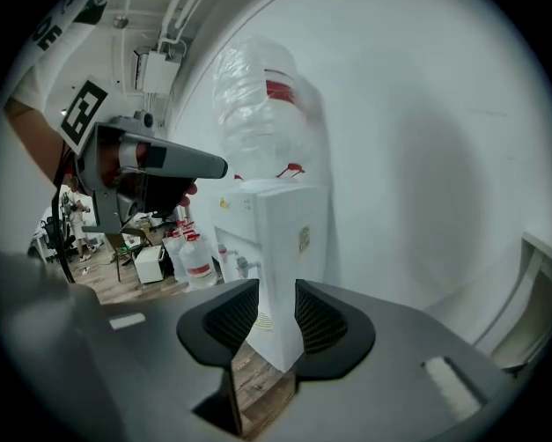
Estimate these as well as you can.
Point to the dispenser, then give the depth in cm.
(279,261), 26 centimeters

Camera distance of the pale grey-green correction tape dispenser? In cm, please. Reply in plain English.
This image doesn't seem to have a pale grey-green correction tape dispenser in it.

